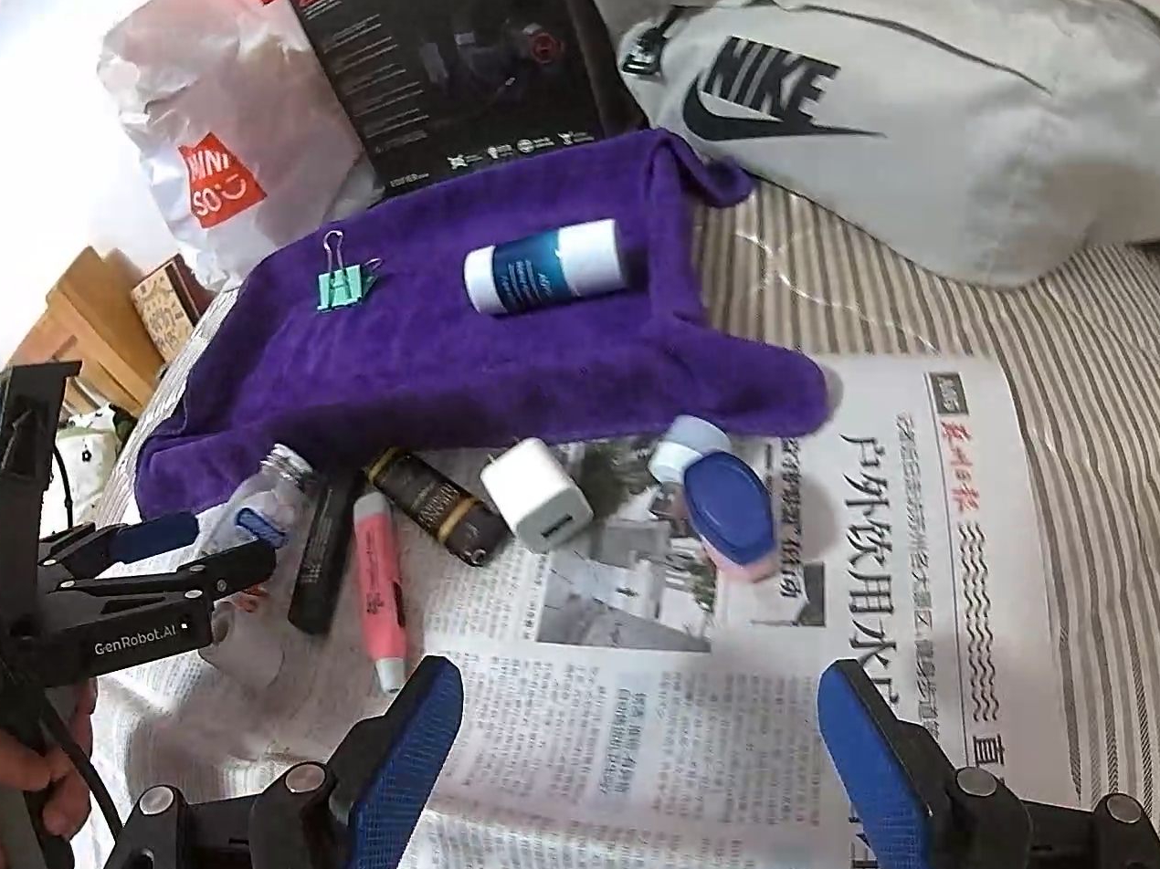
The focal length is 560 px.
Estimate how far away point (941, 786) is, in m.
0.067
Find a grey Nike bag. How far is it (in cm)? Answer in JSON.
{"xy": [905, 96], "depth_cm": 16.7}
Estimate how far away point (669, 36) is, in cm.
25.7
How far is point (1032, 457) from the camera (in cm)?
17.6
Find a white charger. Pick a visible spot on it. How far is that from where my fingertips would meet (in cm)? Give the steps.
Where the fingertips would meet: at (645, 673), depth ≈ 12.9 cm
White charger: at (530, 487), depth ≈ 18.5 cm
Ahead = object depth - fingertip depth = 18.5 - 12.9 = 5.6 cm
Right of the fingertips ≈ -3.8 cm
Down from the fingertips ≈ -4.7 cm
Distance = sqrt(ahead^2 + right^2 + down^2) = sqrt(5.6^2 + (-3.8)^2 + (-4.7)^2) = 8.2 cm
